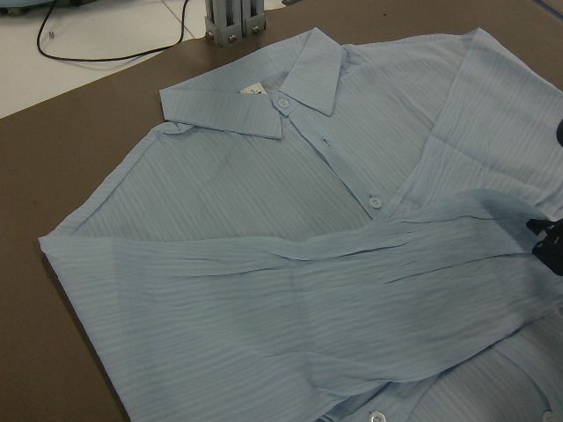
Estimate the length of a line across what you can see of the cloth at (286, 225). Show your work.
Physical span ≈ 39.5 cm
Edge pixels: (59, 225), (501, 225)
Apparent span = 501 - 59 = 442 px
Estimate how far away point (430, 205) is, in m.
0.385
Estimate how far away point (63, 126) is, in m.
0.411
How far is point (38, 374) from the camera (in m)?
0.297
